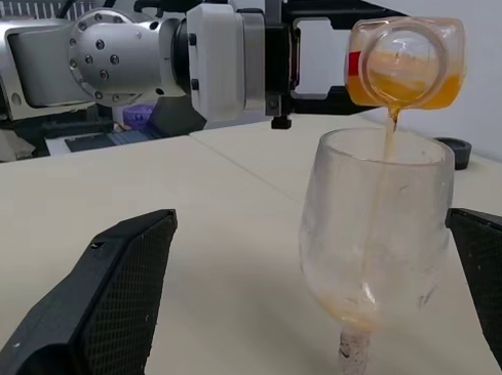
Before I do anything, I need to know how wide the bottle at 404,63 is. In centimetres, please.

6 centimetres

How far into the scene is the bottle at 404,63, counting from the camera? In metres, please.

0.19 metres

